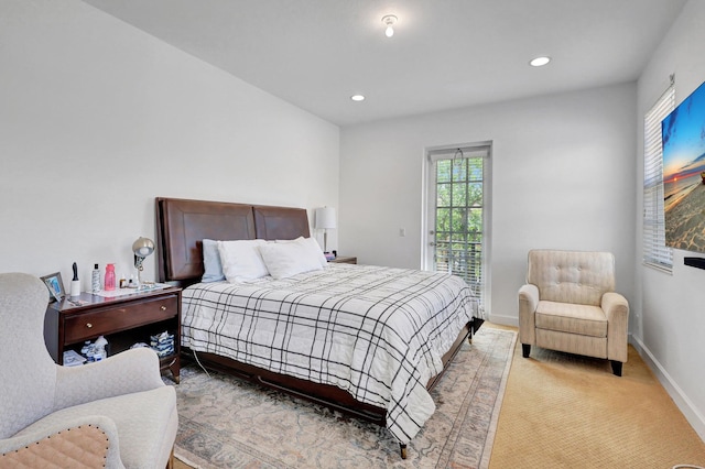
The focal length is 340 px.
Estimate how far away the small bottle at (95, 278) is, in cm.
233.2
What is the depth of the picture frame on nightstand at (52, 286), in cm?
211.5
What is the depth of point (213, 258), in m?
3.00
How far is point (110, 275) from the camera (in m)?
2.39
